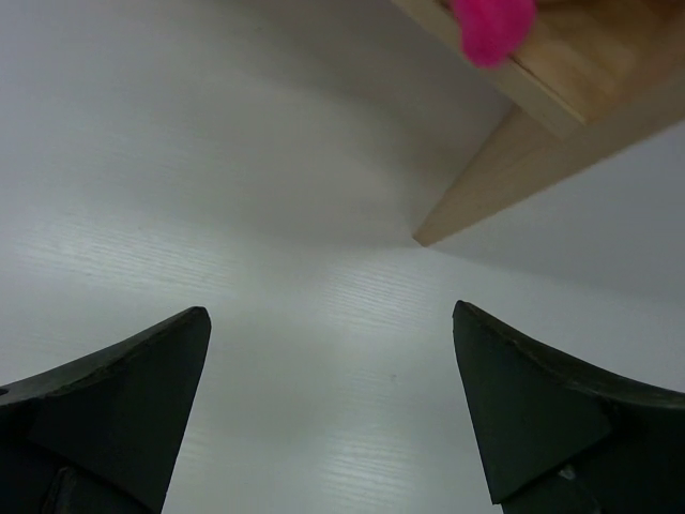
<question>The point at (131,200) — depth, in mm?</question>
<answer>about 327mm</answer>
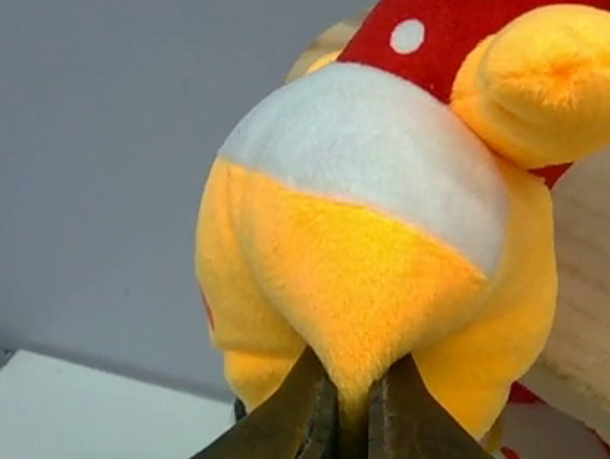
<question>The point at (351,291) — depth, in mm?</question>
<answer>about 121mm</answer>
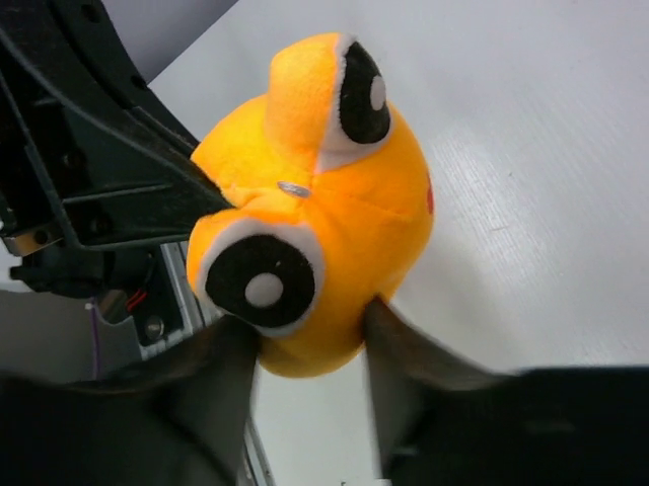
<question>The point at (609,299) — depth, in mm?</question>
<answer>about 298mm</answer>
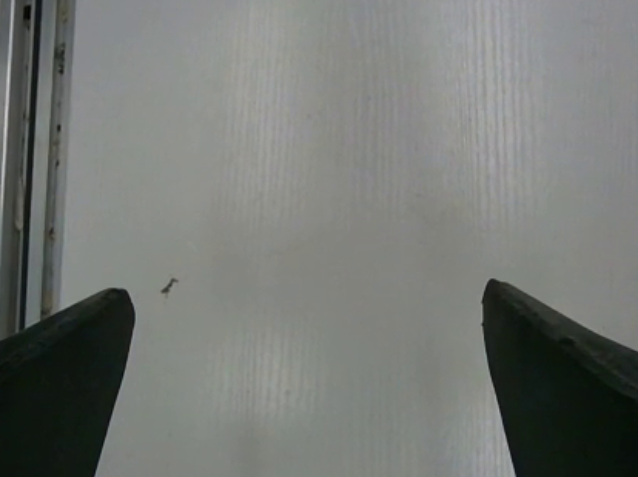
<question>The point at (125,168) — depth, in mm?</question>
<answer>about 367mm</answer>
